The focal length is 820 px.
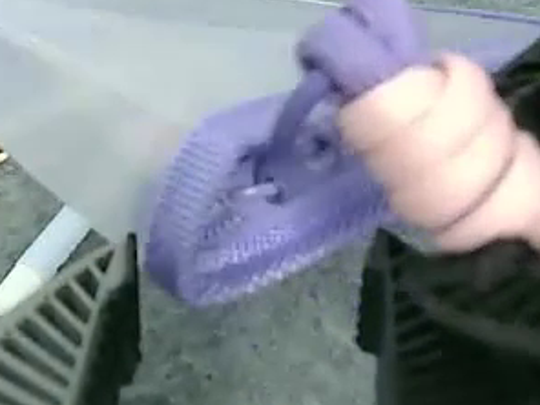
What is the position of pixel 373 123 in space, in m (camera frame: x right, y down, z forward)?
(0.011, -0.009, 0.089)

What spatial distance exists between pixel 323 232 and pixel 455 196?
0.042 meters

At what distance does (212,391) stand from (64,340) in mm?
160

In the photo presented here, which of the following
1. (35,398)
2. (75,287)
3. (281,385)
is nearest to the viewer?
(35,398)

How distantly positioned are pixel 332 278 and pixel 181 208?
17.4 centimetres

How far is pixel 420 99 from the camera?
88 millimetres

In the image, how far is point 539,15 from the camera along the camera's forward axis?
0.393 meters

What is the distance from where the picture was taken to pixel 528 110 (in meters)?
0.100

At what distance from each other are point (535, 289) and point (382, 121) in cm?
2.2

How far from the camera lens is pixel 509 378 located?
3.81 inches

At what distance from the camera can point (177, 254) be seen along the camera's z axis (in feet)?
0.402

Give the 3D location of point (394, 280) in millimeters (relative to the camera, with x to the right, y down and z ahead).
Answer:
(17, 11, 118)

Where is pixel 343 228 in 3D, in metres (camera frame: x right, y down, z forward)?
(0.012, 0.004, 0.132)

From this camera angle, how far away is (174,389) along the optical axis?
0.831 feet

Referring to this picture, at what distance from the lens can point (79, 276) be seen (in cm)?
11.5

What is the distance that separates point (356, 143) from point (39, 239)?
0.186m

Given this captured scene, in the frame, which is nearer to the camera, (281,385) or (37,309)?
(37,309)

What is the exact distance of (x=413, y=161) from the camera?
89 millimetres

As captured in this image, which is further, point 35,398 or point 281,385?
point 281,385

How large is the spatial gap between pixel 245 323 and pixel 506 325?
0.631 ft

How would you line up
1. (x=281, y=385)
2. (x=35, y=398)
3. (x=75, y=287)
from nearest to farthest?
1. (x=35, y=398)
2. (x=75, y=287)
3. (x=281, y=385)

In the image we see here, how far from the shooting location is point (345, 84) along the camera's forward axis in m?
0.089
